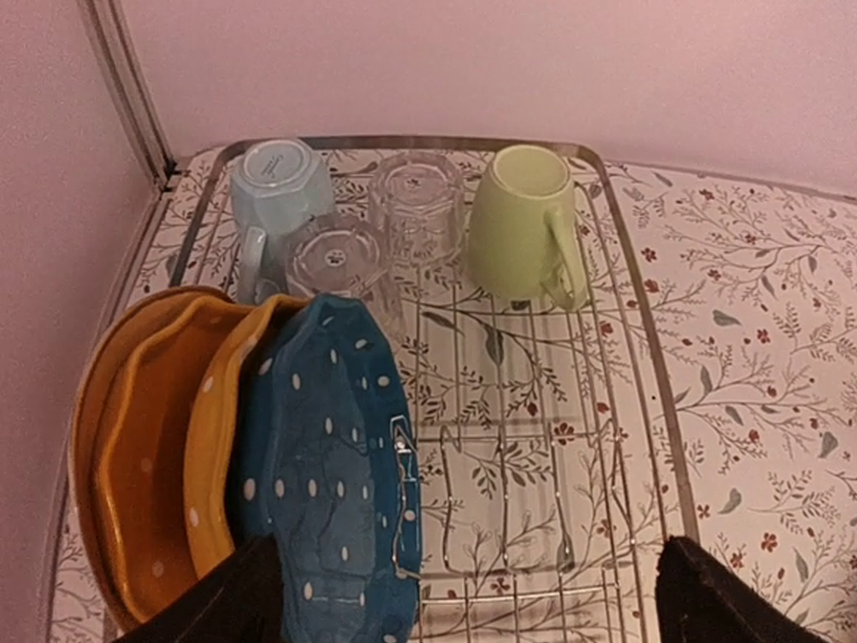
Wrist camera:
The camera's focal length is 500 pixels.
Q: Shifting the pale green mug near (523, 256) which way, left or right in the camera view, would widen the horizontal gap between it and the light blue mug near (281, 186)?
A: Right
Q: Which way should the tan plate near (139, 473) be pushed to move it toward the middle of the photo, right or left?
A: Right
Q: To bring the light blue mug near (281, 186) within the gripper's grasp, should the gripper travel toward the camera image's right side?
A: No
